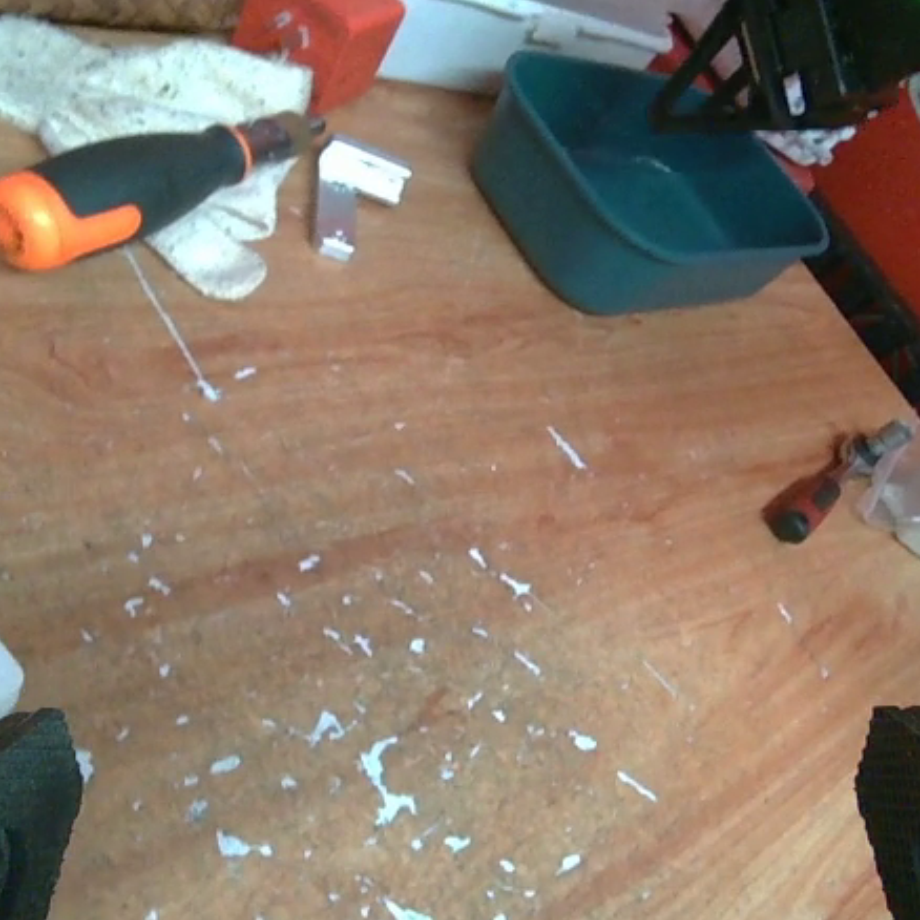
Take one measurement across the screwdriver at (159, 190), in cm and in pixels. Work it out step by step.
Physical span ≈ 3.4 cm
Edge pixels: (141, 135), (169, 221)
Span in the image = √((169 − 141)² + (221 − 135)²) = 90 px
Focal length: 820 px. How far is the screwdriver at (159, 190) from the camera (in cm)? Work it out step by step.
Depth = focal length × physical span / span in the image = 820 × 3.4 / 90 = 31.0 cm
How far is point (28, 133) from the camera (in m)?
0.338
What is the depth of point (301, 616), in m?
0.282
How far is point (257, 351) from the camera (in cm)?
33.7
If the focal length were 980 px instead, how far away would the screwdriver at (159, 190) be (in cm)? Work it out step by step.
Depth = focal length × physical span / span in the image = 980 × 3.4 / 90 = 37.0 cm
